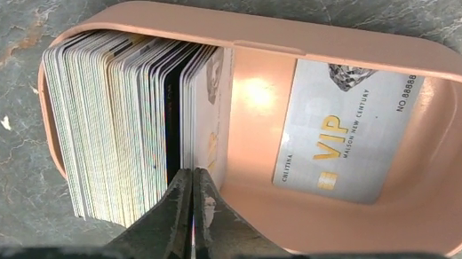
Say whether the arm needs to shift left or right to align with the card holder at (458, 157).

right

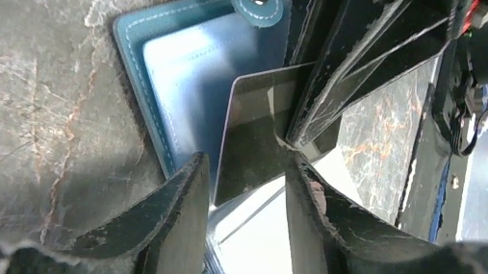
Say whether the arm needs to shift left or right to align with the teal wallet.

left

